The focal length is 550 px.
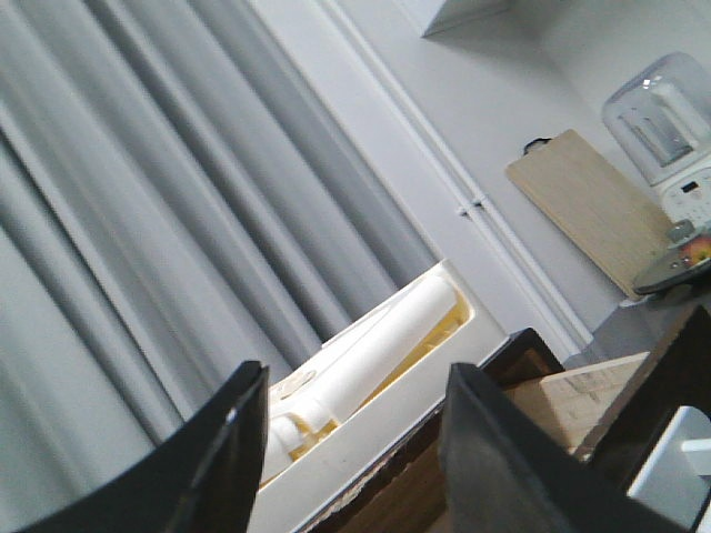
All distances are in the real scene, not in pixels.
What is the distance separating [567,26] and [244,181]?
3.293ft

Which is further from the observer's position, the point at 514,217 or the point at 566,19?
the point at 566,19

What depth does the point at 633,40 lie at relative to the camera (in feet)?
4.432

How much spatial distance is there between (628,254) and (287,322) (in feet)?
2.648

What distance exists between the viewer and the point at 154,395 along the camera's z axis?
75.4 cm

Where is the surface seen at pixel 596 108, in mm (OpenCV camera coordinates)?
(639, -362, 1469)

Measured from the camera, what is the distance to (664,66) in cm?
112.9

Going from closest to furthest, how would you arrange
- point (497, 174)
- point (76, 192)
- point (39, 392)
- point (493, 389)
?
point (493, 389), point (39, 392), point (76, 192), point (497, 174)

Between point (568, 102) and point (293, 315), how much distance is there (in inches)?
38.53

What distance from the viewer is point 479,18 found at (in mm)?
1415

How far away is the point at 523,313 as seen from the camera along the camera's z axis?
3.621 ft

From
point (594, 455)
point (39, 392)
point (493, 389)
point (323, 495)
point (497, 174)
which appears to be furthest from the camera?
point (497, 174)

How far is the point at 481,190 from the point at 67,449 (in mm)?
871

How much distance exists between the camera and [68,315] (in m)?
0.786

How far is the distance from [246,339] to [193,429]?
773 mm

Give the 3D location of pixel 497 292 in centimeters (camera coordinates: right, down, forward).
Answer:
(28.4, 9.8, 110.2)

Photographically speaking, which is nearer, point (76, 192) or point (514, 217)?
point (76, 192)

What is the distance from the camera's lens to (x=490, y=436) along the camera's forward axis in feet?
0.255

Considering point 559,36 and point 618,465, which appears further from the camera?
point 559,36

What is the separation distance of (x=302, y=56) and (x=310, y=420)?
961mm

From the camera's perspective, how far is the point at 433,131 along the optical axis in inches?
45.90

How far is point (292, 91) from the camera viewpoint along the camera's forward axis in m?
1.108

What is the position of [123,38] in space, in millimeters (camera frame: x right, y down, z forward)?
(-425, -377, 1012)
